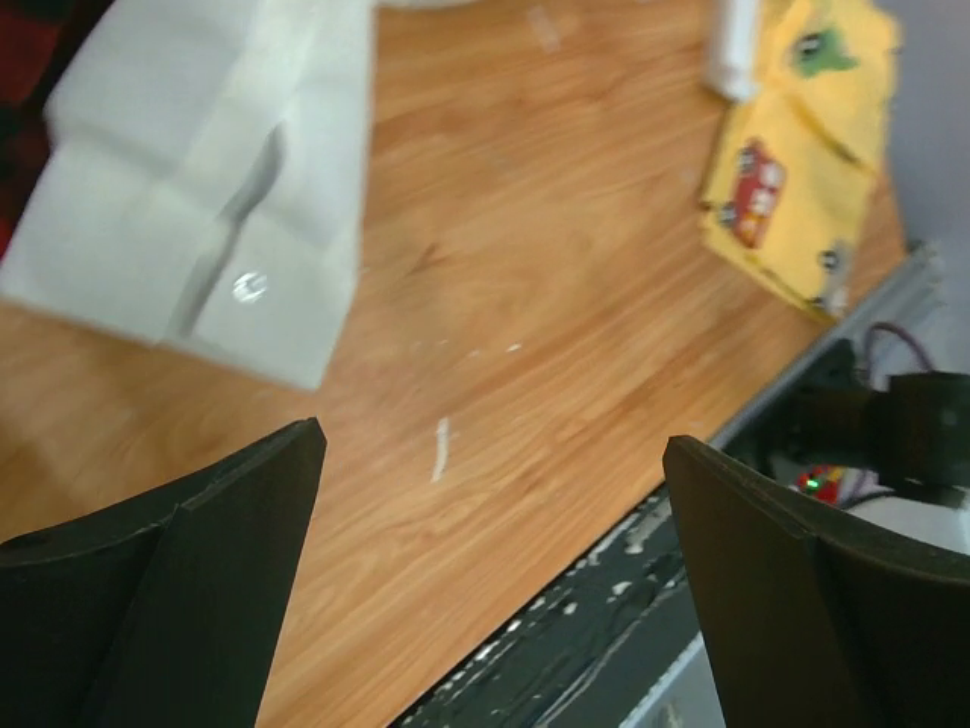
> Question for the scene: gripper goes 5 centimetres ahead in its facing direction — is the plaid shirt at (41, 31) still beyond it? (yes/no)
Yes
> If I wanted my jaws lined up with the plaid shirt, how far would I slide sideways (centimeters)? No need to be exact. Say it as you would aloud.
Left thirteen centimetres
